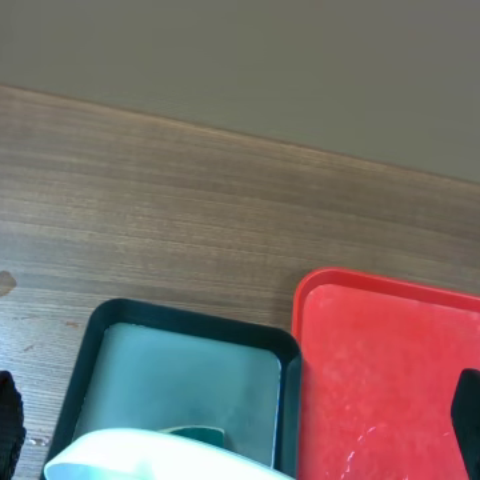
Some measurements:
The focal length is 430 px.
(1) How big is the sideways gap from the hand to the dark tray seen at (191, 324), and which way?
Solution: For the dark tray seen at (191, 324): 4.3 cm left.
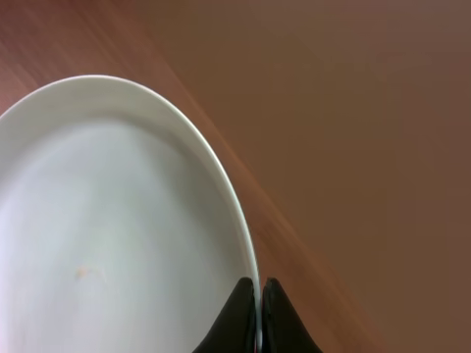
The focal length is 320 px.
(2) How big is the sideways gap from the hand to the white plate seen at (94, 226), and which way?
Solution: For the white plate seen at (94, 226): 7.4 cm left.
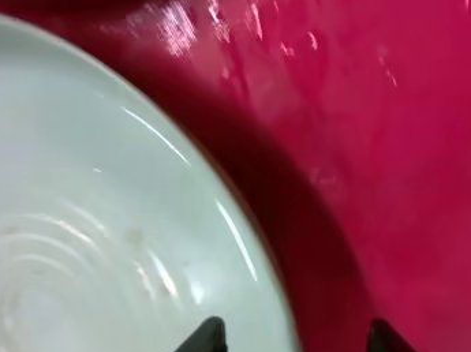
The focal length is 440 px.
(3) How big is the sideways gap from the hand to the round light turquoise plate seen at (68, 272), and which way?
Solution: For the round light turquoise plate seen at (68, 272): 7.2 cm left.
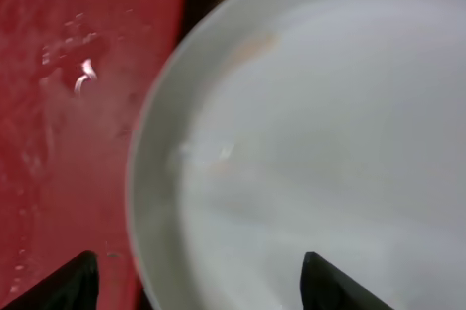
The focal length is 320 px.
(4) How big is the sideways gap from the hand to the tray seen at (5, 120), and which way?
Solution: For the tray seen at (5, 120): 13.4 cm left.
